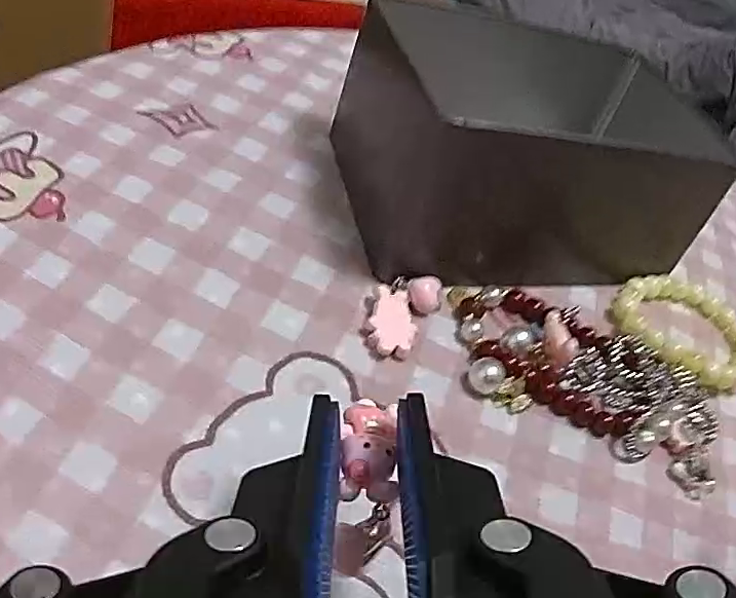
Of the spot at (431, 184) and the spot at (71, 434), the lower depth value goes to the spot at (71, 434).
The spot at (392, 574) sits 15 cm from the camera.
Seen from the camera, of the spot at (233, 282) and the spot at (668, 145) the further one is the spot at (668, 145).
